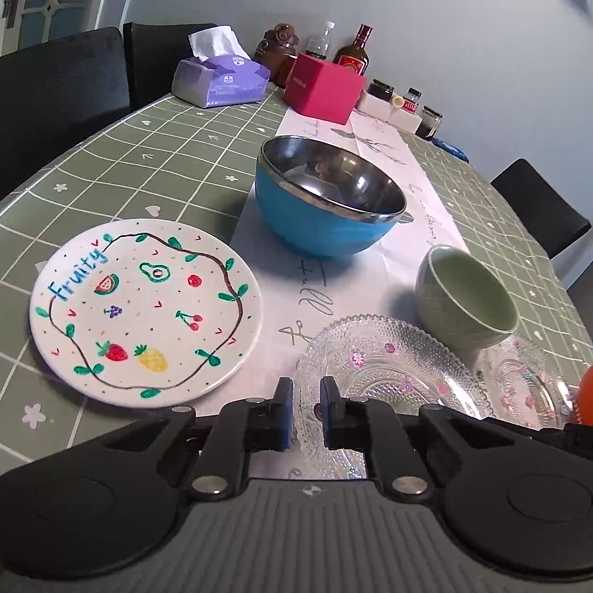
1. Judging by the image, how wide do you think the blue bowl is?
Approx. 11.3 cm
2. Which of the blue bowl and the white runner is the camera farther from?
The white runner
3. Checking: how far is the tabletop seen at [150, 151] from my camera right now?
Approx. 32.5 cm
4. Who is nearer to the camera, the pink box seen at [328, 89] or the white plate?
The white plate
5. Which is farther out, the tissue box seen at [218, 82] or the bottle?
The bottle
